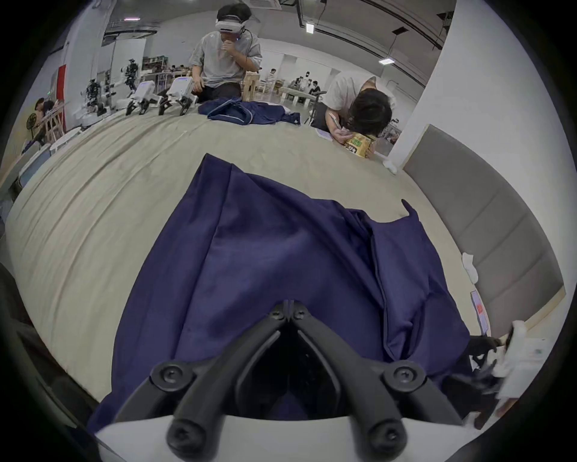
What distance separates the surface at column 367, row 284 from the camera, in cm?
That's 22.1 centimetres.
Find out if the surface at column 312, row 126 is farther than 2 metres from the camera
no
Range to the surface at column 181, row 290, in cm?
The camera is 15.8 centimetres from the surface at column 181, row 290.
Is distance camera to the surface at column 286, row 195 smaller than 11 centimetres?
no
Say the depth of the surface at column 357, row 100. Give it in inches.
Roughly 24.5 inches.
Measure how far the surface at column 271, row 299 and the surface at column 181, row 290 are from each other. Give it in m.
roughly 0.103 metres
